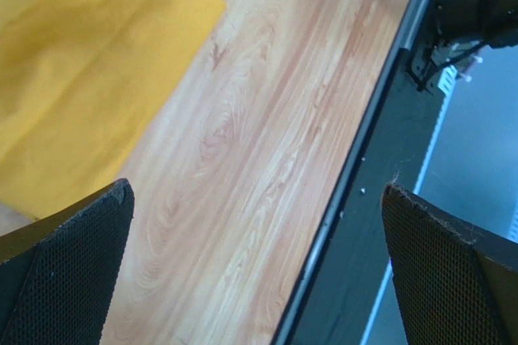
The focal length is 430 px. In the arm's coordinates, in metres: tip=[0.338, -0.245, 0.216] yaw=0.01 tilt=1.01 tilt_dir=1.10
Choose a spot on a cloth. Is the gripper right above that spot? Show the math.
Cloth: pixel (24, 8)
Going straight down, the gripper lands at: (99, 160)
Error right in the image ≈ -0.047 m
Error up in the image ≈ 0.095 m
Image right, in the arm's axes = (cos(yaw), sin(yaw)) = (cos(0.01), sin(0.01)) = (1.000, 0.010)
Image up, in the arm's axes = (-sin(yaw), cos(yaw)) = (-0.010, 1.000)
Move = error right × image right + error up × image up = -0.047 × (1.000, 0.010) + 0.095 × (-0.010, 1.000) = (-0.048, 0.095) m
New position = tip + move = (0.338, -0.245) + (-0.048, 0.095) = (0.290, -0.150) m
Distance to move = √((-0.048)² + 0.095²) = 0.106 m
Lined up (within 0.02 m)? 0.106 ≥ 0.02, so no
